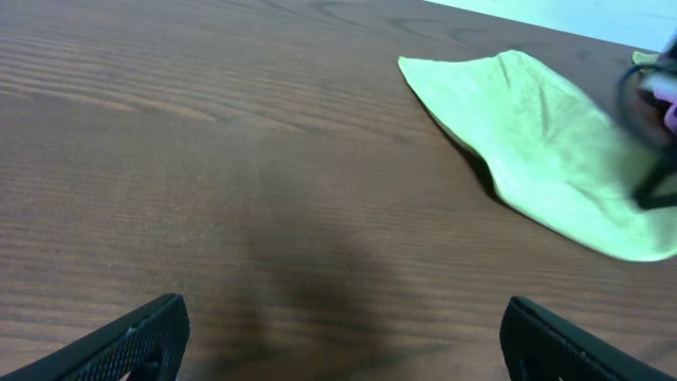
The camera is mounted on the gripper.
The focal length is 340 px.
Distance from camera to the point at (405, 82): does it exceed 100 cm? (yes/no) no
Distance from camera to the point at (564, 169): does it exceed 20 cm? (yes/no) yes
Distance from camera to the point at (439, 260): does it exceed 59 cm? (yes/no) no
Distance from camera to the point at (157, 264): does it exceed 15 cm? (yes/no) yes
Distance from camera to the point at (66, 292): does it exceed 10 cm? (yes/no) yes
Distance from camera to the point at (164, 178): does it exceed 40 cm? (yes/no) no
